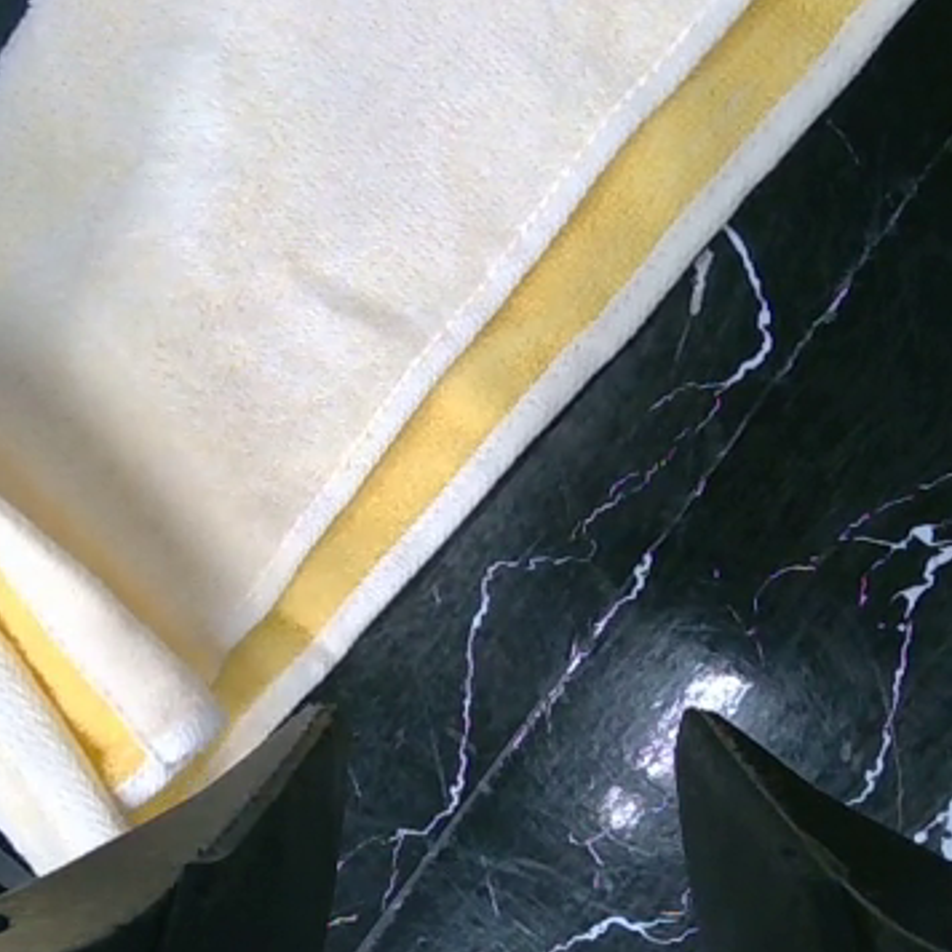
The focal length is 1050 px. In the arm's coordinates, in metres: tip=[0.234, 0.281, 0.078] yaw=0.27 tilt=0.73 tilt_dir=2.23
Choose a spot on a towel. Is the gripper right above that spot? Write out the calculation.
Towel: pixel (284, 228)
Where the gripper would land: (617, 631)
Offset right in the picture ≈ -0.065 m
Offset up in the picture ≈ 0.079 m
Picture right, in the arm's axes = (cos(yaw), sin(yaw)) = (cos(0.27), sin(0.27)) = (0.964, 0.267)
Picture up, in the arm's axes = (-sin(yaw), cos(yaw)) = (-0.267, 0.964)
Move = offset right × picture right + offset up × picture up = -0.065 × (0.964, 0.267) + 0.079 × (-0.267, 0.964) = (-0.084, 0.059) m
Target = tip + move = (0.234, 0.281) + (-0.084, 0.059) = (0.150, 0.340) m
Distance to move = √((-0.084)² + 0.059²) = 0.103 m
Lined up (within 0.02 m)? 0.103 ≥ 0.02, so no
